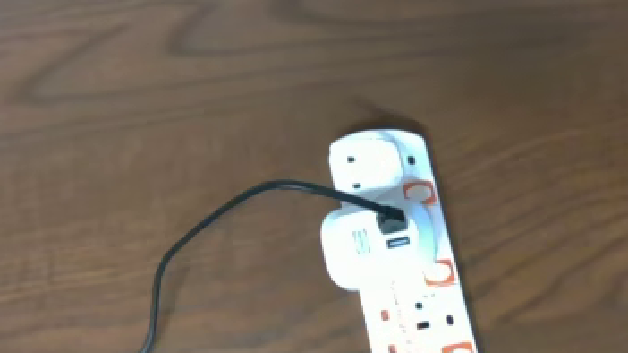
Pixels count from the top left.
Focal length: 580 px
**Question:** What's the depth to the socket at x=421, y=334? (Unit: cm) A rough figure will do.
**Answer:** The camera is separated from the socket at x=421, y=334 by 36 cm.

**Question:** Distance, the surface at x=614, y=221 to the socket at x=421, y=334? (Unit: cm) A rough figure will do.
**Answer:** As the crow flies, the surface at x=614, y=221 to the socket at x=421, y=334 is 16 cm.

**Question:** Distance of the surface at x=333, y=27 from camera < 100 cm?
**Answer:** Yes.

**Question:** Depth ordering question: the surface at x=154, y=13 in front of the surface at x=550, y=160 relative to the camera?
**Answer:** No.

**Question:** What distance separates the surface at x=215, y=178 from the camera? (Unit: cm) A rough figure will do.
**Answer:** The distance from the camera to the surface at x=215, y=178 is 44 cm.

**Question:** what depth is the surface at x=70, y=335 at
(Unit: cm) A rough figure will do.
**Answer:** From the viewpoint of this photo, the surface at x=70, y=335 is 41 cm away.

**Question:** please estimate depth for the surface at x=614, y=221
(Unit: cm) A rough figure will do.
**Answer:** The surface at x=614, y=221 is at a depth of 40 cm.

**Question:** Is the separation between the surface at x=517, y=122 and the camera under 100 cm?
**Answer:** Yes.

